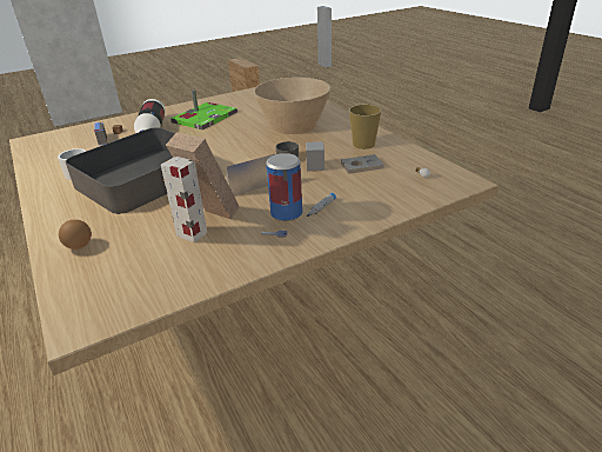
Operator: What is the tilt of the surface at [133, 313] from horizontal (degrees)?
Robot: 0 deg.
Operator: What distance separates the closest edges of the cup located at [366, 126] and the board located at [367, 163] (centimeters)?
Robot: 5.6 cm.
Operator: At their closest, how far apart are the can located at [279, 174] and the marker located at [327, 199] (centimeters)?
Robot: 1.4 cm.
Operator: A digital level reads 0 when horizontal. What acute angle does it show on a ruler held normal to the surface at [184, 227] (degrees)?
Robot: 0 deg.
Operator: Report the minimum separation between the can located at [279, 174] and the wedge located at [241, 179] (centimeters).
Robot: 9.7 cm.
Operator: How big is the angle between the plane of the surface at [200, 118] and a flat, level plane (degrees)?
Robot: 1 deg.
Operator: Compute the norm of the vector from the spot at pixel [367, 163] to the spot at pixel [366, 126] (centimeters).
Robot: 10.3 cm.
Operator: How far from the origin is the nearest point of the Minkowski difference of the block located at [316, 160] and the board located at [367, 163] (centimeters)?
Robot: 4.2 cm.
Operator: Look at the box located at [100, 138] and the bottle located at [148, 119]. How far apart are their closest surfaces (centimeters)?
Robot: 8.0 cm.
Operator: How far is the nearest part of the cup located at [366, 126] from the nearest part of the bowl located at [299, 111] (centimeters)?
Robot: 9.1 cm.
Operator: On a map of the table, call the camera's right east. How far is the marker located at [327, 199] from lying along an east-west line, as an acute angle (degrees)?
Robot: 54 deg.
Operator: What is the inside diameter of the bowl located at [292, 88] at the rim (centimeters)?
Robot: 20.7 cm.
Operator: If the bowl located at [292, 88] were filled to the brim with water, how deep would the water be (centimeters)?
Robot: 10.2 cm.
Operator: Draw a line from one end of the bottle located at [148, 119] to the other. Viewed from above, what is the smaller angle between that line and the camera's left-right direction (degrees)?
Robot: 83 deg.
